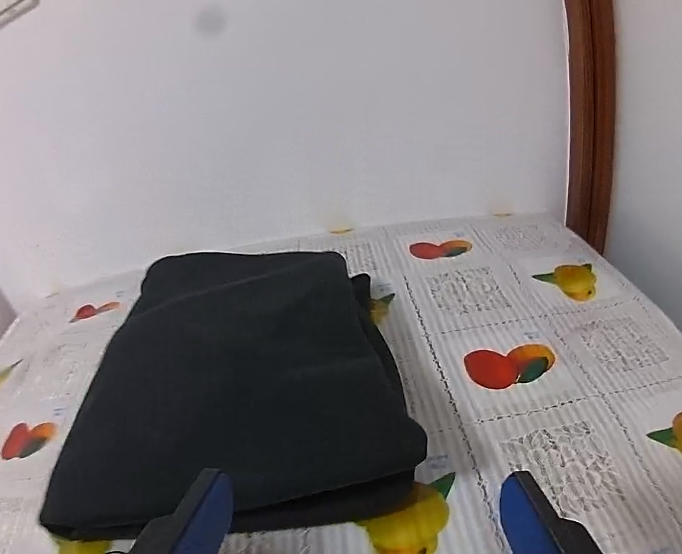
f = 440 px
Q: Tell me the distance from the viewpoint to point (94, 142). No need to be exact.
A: Roughly 22 inches
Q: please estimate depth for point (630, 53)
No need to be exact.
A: Roughly 19 inches
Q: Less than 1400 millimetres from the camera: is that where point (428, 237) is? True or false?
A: True
